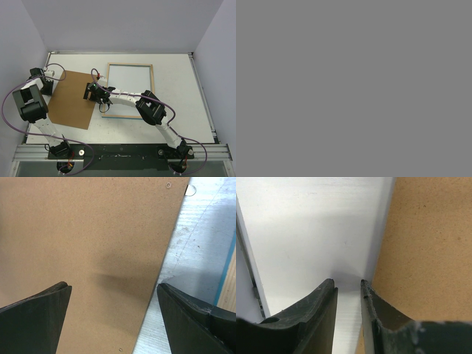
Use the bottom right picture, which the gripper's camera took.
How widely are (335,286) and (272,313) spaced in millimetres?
70

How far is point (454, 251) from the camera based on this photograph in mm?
128

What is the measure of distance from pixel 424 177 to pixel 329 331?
10.4 cm

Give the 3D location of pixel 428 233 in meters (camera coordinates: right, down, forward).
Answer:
(0.048, -0.021, 0.126)

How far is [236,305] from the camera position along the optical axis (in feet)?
0.70

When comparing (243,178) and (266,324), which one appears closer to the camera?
(266,324)

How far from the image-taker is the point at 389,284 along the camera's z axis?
14.5 centimetres

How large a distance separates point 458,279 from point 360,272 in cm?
6.9

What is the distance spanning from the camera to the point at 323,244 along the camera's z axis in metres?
0.14

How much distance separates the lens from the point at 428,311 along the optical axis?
15.0cm

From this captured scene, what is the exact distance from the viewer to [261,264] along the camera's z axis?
15.7cm

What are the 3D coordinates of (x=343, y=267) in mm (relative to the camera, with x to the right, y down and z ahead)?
(-8, 1, 147)

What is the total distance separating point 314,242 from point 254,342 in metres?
0.11

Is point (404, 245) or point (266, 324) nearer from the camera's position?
point (266, 324)

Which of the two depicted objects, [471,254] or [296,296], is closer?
[471,254]

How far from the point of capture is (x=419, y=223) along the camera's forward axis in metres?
0.12

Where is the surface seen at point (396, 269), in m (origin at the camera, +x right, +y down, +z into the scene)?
(0.030, 0.003, 0.140)

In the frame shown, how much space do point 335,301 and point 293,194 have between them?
0.08m

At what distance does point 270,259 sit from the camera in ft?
0.50

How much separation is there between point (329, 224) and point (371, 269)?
0.04m

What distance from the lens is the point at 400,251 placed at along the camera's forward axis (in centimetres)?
13.4

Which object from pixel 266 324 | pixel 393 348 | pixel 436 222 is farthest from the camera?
pixel 436 222

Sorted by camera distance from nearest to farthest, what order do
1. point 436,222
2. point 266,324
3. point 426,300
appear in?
point 266,324 → point 436,222 → point 426,300
